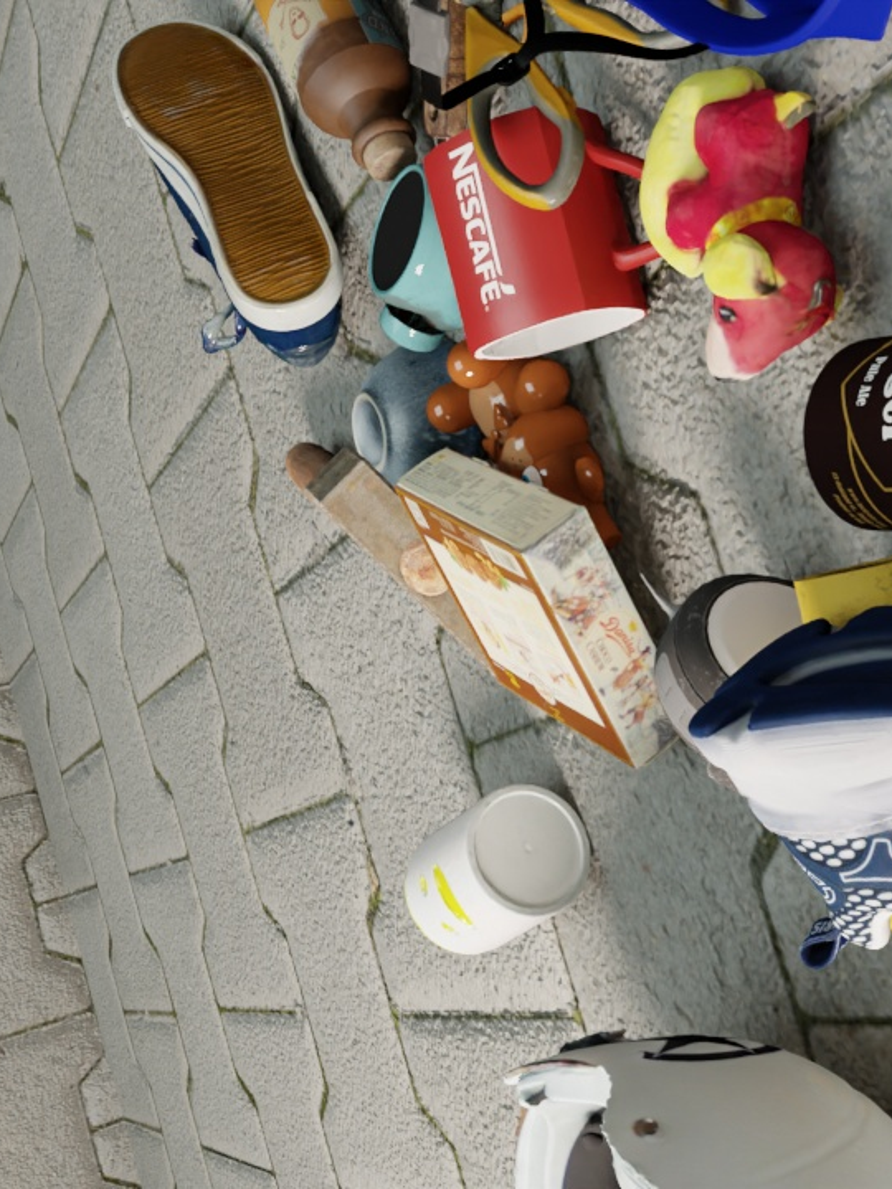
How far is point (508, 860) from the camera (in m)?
0.877
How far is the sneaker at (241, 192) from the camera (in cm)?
107.2
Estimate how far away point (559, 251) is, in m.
0.677
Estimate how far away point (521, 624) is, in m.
0.768
